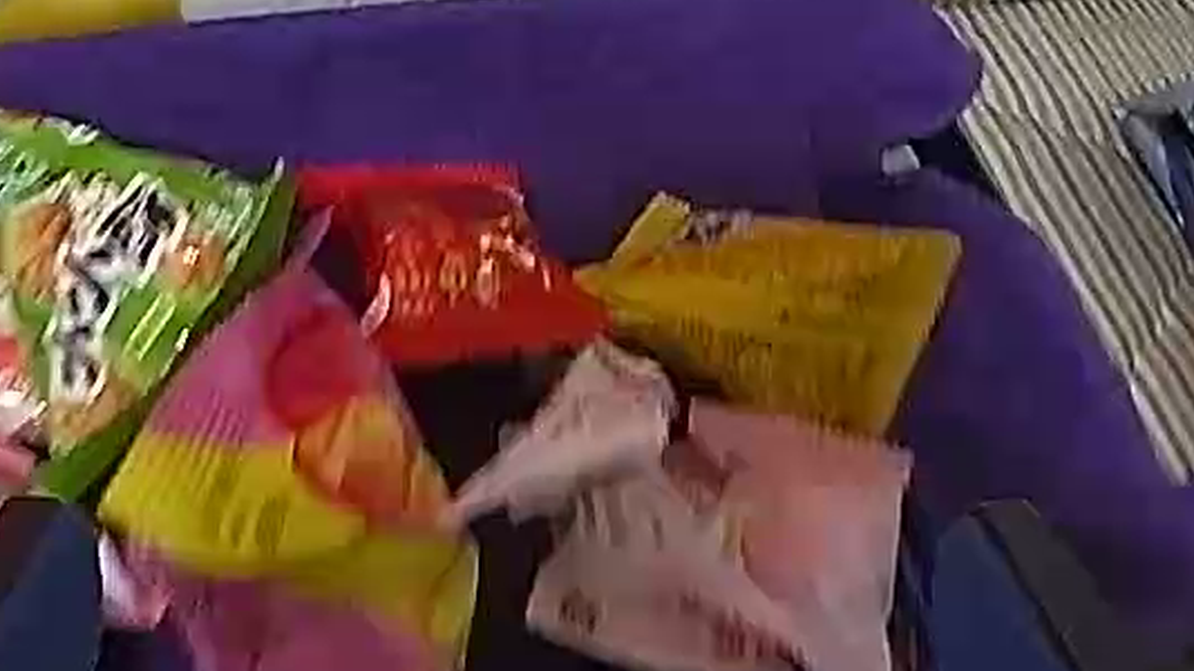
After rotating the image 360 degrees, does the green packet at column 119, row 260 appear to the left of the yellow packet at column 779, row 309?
yes

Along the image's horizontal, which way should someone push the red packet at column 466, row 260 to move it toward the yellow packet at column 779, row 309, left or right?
right

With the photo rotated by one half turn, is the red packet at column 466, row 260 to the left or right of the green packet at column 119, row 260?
left

